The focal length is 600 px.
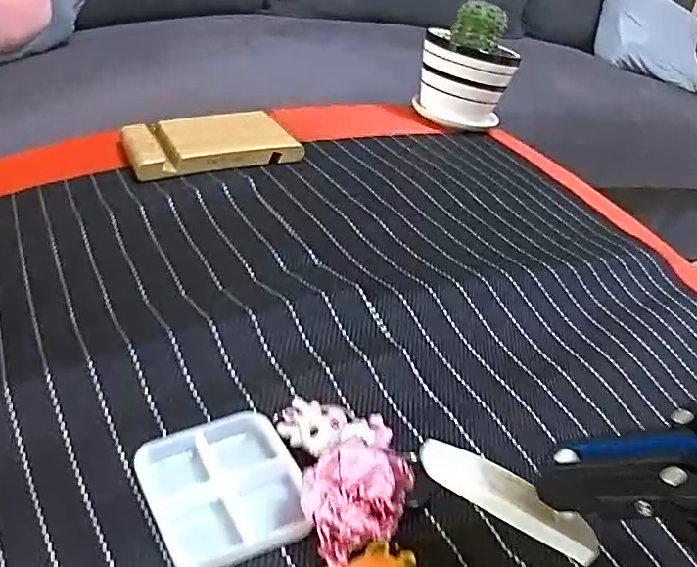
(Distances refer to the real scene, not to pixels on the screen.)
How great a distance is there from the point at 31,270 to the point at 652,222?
1324 mm

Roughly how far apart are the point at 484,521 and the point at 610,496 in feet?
0.255

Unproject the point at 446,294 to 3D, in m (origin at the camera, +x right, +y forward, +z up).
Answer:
(0.056, 0.341, -0.005)

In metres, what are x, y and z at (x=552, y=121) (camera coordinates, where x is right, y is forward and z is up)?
(0.325, 0.937, 0.281)

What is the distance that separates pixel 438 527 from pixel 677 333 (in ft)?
0.829

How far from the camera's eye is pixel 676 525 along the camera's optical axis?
0.138m

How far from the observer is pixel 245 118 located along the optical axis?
19.26 inches

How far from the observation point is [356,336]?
30.0 cm

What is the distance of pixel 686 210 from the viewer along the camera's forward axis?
52.72 inches

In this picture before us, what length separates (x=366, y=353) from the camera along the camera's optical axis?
0.962ft

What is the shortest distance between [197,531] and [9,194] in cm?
31.7

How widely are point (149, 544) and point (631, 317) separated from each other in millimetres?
325

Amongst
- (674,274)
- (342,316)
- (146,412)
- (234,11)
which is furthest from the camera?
(234,11)

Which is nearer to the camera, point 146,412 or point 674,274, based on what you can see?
point 146,412

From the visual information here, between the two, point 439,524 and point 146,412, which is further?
point 146,412

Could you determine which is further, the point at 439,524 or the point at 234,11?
the point at 234,11

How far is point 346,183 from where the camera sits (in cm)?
44.7

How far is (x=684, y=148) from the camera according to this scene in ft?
3.824

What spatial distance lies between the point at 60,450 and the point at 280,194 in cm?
24.7

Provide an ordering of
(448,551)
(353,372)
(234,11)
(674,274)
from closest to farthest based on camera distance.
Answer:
1. (448,551)
2. (353,372)
3. (674,274)
4. (234,11)

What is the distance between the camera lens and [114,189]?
402 millimetres

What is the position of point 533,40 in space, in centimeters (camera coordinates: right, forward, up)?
(44.9, 141.2, 64.6)

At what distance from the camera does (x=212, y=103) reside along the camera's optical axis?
67.9cm
